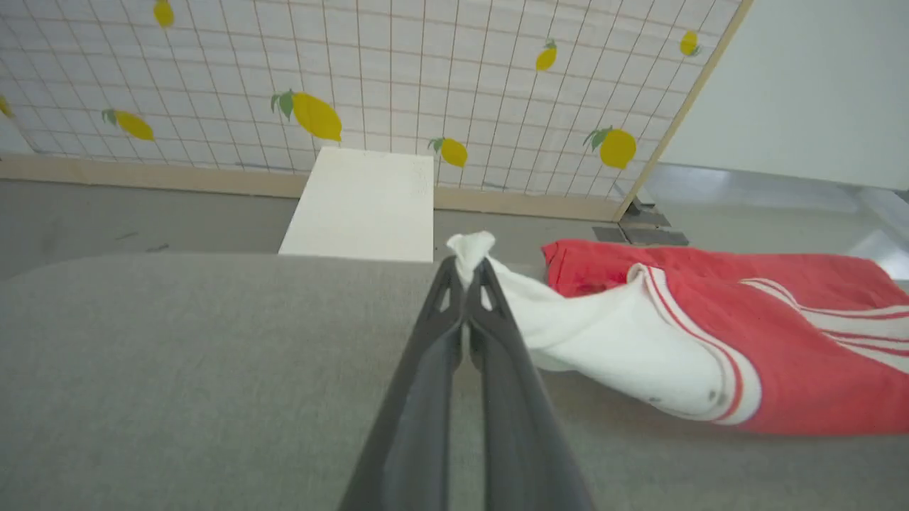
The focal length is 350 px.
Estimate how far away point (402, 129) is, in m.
0.663
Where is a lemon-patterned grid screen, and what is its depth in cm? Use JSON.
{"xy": [398, 92], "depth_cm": 60.9}
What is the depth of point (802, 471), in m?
0.162
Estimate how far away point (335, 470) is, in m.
0.144
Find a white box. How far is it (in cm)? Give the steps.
Pixel: (362, 205)
Opposite edges: (300, 199), (433, 207)
Apparent size = √((433 - 300)² + (207 - 199)²) = 133 px
Real size ≈ 22.4 cm
Depth = focal length · real size / apparent size = 350 · 22.4 / 133 = 58.9 cm
